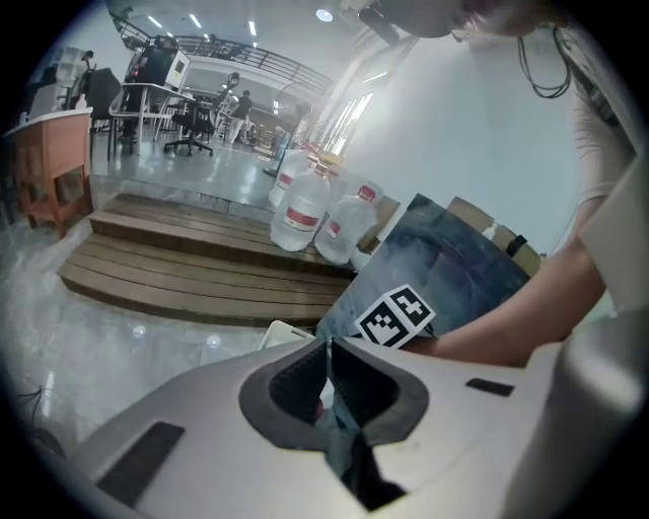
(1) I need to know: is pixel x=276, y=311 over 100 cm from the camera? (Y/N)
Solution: N
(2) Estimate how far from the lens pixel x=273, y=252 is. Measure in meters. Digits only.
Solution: 0.87
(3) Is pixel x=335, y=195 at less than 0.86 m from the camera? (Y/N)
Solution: N
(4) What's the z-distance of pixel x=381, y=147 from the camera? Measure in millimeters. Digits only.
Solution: 1388
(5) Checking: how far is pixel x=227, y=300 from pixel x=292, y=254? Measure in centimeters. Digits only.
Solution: 46
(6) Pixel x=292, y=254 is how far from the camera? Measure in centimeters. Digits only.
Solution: 95
